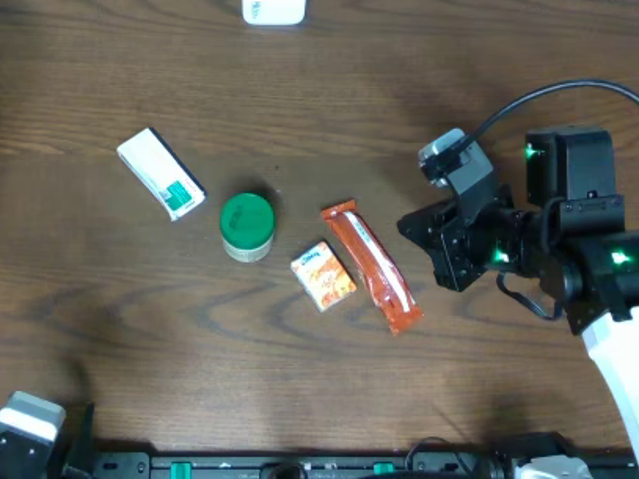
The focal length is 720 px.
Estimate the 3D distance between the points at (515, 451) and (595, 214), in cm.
27.6
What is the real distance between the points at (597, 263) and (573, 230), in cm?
5.9
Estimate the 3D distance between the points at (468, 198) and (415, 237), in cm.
7.8
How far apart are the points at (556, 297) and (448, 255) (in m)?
0.125
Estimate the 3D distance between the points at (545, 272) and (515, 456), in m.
0.248
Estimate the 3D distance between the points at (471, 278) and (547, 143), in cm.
15.2
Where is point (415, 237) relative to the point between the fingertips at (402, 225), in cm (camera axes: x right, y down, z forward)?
0.9, 1.2, -1.9
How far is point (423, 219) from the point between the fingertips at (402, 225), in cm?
5.3
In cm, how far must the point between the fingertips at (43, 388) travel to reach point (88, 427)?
5.7
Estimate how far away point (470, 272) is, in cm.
65.1
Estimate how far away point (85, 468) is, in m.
0.539
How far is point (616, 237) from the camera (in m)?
0.503
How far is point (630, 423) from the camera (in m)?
0.481
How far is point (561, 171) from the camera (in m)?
0.549
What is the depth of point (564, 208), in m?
0.542
